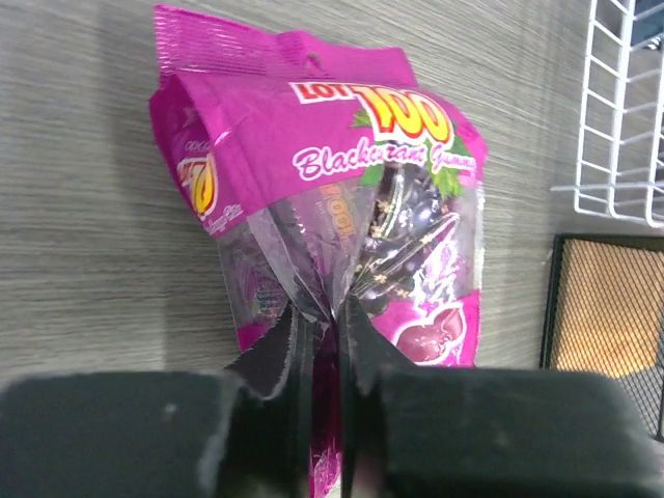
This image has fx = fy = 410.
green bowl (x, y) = not in frame
purple bag (x, y) = (342,197)
